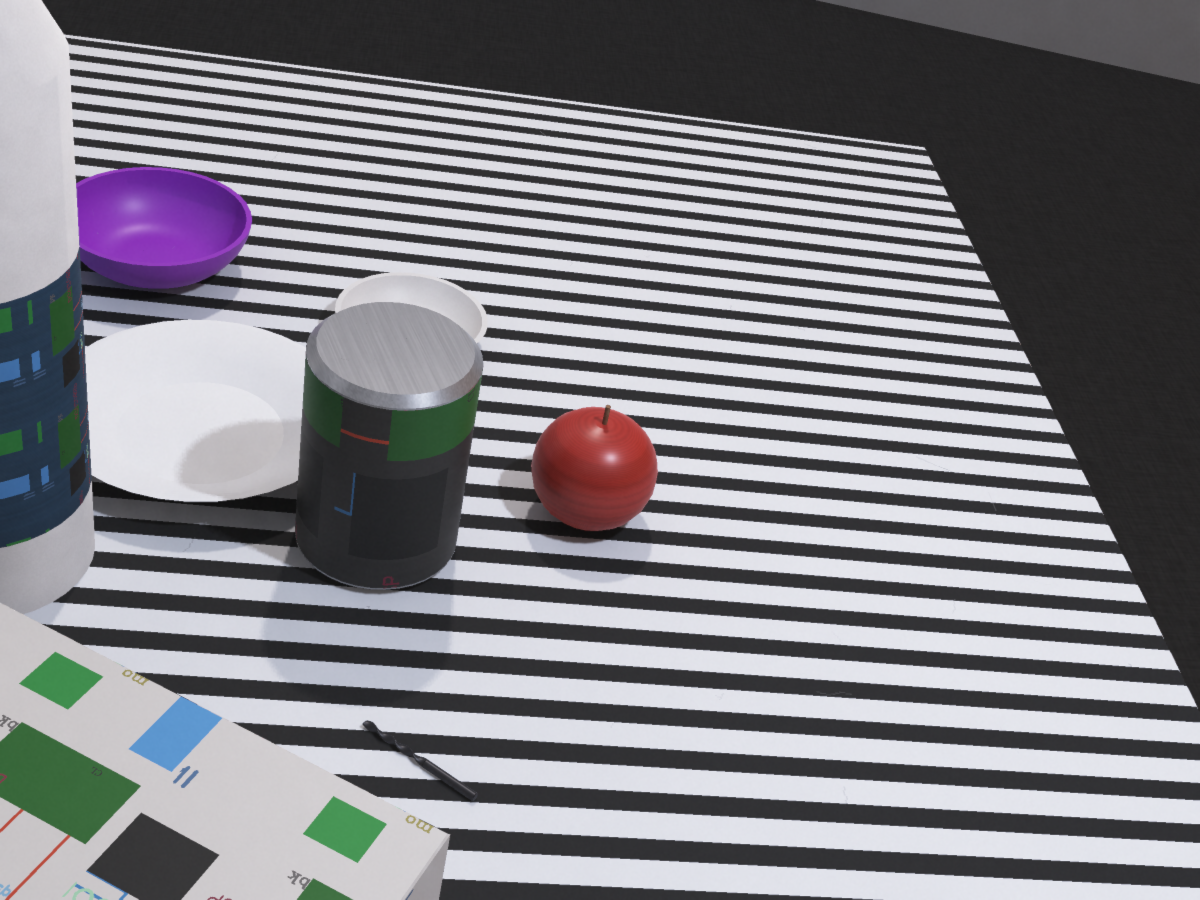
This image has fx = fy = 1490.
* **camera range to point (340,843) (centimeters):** 49.3
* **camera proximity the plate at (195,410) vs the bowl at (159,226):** plate
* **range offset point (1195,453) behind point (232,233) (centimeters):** 150.4
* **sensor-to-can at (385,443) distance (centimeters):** 60.7
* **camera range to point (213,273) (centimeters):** 80.6
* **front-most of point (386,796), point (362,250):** point (386,796)
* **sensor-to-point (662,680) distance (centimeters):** 65.1
